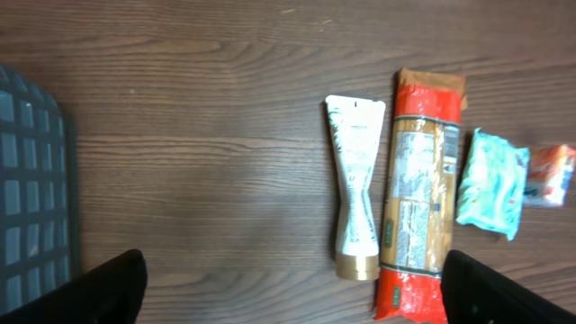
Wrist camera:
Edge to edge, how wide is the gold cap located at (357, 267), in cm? approximately 2.3 cm
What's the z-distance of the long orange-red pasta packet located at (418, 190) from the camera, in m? approximately 0.343 m
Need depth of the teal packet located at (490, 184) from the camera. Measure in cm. approximately 36.3 cm
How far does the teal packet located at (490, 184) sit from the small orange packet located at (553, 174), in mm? approximately 68 mm
